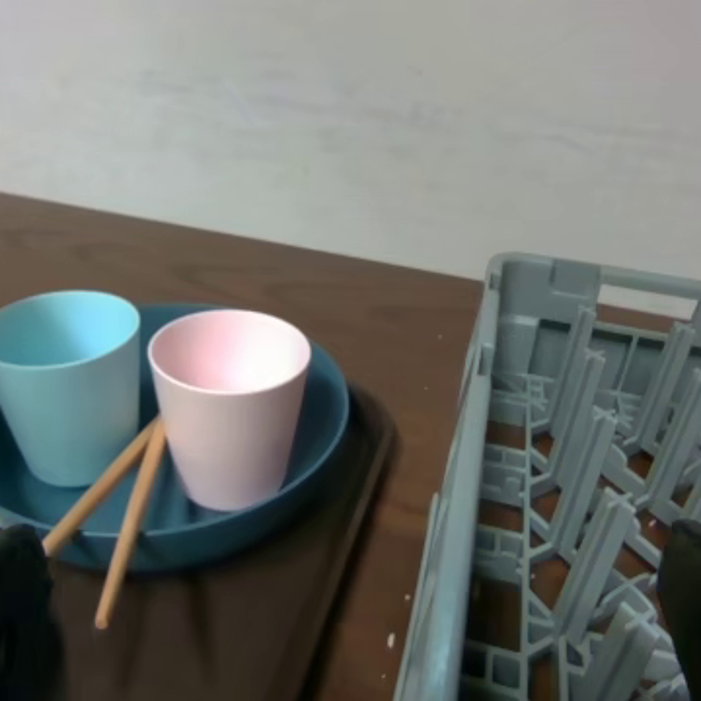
Which is farther from the robot gripper's fingertips: the light-blue cup seen at (57,343), or the pink cup seen at (230,353)?
Options: the light-blue cup | the pink cup
Answer: the light-blue cup
Hey, is the dark-blue dish seen at (191,534) off to the right of your fingertips?
Options: Yes | No
Answer: No
Will moving the gripper forward by 0.11 m overshoot the dark-blue dish seen at (191,534) at the fingertips?
Options: No | Yes
Answer: No
To get the dark-blue dish seen at (191,534) to the pink cup seen at (230,353), which way does it have to go in the frame: down or up?
Options: up | down
Answer: up
